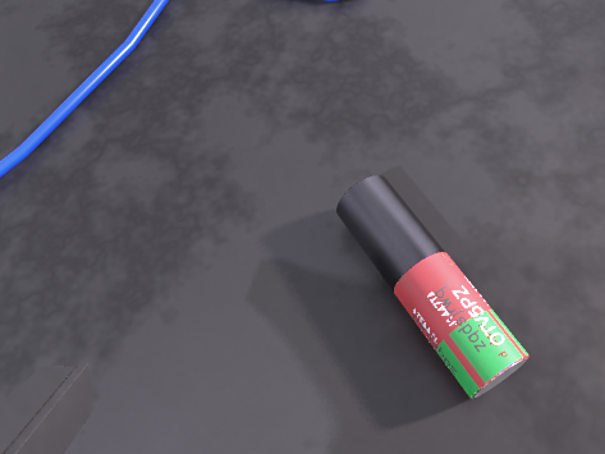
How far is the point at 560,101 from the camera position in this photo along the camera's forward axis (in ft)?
0.61

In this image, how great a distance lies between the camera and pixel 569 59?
0.19 metres

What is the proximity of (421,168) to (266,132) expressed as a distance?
0.06 m

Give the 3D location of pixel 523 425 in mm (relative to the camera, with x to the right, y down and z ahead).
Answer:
(57, 51, 143)

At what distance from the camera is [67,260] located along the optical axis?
189 millimetres

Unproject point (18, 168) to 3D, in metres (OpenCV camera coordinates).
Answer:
(-0.101, -0.021, 0.210)

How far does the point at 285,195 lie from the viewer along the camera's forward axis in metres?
0.19

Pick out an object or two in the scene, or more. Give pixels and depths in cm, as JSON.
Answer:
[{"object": "battery", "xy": [430, 287], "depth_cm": 14.5}]

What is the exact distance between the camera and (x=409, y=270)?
0.15 metres

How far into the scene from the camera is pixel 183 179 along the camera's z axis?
19.6 centimetres

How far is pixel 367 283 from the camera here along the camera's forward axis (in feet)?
0.55

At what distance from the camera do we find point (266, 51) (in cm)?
21.8
